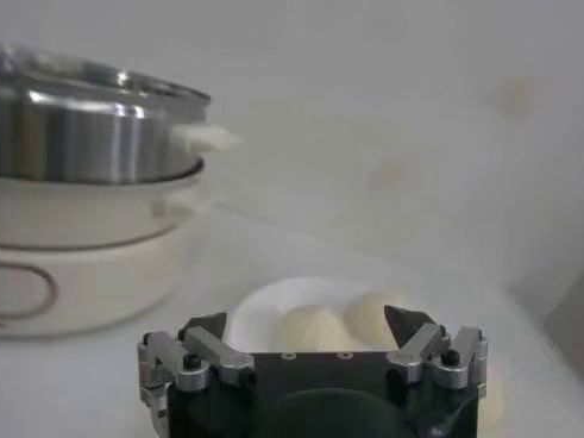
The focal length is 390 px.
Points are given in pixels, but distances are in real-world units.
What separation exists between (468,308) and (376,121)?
1.102 feet

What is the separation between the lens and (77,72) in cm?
43.4

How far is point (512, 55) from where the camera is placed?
58.9 centimetres

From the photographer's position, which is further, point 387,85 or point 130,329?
point 387,85

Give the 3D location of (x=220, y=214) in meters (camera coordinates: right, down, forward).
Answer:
(-0.116, -0.006, 0.640)

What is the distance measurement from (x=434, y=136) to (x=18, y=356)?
1.996ft

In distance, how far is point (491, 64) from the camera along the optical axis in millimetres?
598

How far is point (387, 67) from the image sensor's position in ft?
2.06

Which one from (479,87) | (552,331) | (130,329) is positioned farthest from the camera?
(552,331)

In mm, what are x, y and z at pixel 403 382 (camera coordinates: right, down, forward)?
(42, 62, 146)

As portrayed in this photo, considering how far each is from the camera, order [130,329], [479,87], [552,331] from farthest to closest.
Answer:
[552,331], [479,87], [130,329]

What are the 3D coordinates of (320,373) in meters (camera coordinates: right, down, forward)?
(0.011, 0.059, 0.149)

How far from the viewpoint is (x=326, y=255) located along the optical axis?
69.5 cm

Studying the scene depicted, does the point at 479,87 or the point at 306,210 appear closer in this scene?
the point at 479,87

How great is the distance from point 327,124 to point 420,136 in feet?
0.50

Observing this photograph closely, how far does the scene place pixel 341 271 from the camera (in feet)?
2.17

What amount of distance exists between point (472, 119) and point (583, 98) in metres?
0.15

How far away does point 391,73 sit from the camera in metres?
0.63

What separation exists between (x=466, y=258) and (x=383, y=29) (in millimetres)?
404

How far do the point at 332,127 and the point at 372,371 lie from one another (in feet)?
1.84

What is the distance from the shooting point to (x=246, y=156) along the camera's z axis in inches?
27.74

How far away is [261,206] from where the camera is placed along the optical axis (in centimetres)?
71.8
